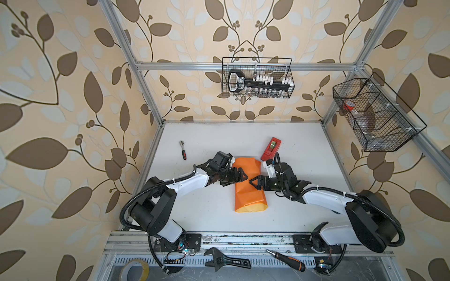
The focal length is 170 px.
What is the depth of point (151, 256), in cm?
72.4
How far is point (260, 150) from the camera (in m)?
1.06
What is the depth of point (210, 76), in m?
0.99
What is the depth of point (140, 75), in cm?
97.2
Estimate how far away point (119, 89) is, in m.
0.84
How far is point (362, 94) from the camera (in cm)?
86.0
